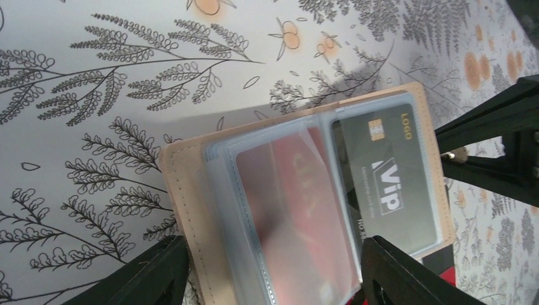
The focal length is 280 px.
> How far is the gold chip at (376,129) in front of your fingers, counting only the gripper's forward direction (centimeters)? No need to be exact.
About 7 cm.
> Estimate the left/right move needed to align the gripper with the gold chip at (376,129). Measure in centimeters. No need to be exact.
6 cm to the right.
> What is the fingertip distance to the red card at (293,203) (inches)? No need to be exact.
About 1 in.
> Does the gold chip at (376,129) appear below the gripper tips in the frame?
No.
